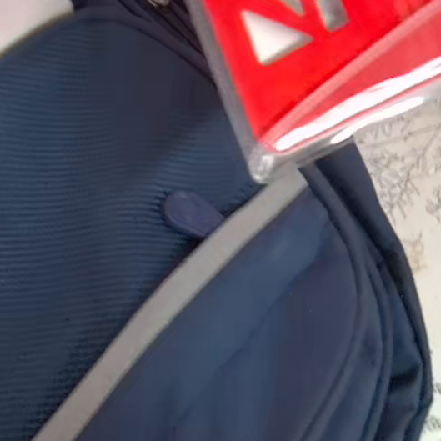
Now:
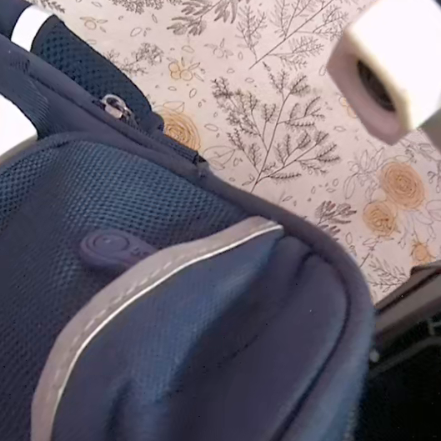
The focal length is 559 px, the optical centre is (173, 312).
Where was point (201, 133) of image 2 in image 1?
out of view
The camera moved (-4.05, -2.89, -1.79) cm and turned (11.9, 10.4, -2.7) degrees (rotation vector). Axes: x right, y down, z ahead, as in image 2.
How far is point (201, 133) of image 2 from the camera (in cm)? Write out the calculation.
Match in image 1: out of view, so can't triangulate
Depth by eye ≈ 38.0 cm
